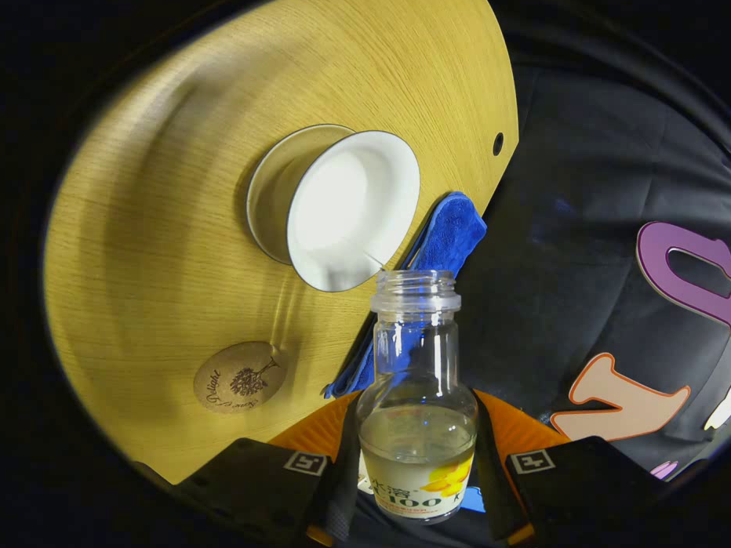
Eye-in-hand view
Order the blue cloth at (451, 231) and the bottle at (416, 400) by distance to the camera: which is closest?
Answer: the bottle
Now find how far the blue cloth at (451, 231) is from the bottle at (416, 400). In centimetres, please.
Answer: around 28.3 cm
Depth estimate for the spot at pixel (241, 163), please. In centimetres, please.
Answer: around 12.0 cm
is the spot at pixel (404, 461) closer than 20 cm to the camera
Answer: yes
